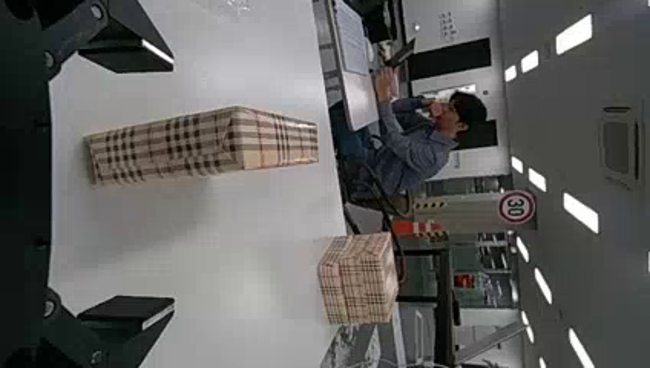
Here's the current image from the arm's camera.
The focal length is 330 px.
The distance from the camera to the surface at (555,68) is 461.8 centimeters.
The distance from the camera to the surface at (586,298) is 416.3 centimeters.
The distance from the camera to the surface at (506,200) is 445.9 centimeters.
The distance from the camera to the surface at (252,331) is 32.0 centimeters.
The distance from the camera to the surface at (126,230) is 20.7 centimeters.
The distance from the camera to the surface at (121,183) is 18.8 centimeters.
